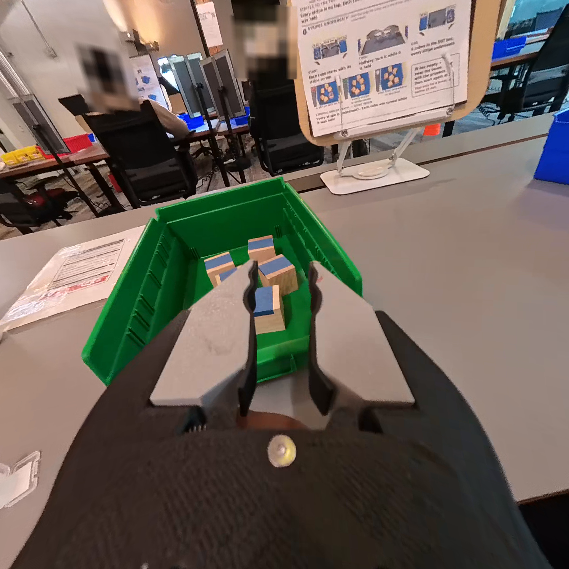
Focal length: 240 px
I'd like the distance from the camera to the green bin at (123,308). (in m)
0.225m
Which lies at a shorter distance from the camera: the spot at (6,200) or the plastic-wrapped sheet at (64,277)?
The plastic-wrapped sheet at (64,277)
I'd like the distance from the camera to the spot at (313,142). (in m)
0.460m
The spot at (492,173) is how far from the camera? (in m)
0.491m
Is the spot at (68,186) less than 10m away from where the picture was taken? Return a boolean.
True
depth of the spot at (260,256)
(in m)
0.355m
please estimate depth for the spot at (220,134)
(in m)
1.977m
